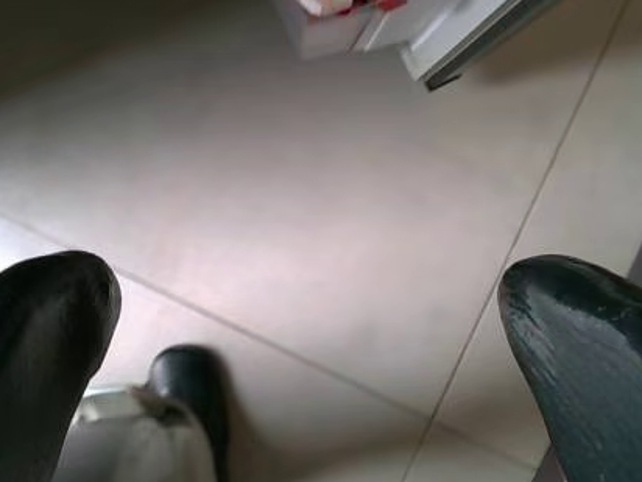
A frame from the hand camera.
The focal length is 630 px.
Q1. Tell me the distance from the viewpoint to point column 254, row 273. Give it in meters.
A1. 0.615 m

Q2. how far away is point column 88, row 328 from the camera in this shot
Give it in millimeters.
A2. 92 mm

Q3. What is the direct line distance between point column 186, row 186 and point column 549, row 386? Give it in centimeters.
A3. 54.4 cm

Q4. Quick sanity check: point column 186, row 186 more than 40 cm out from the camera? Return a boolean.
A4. true

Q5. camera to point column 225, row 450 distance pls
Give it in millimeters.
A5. 612 mm

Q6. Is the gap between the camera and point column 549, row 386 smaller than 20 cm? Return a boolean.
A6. true

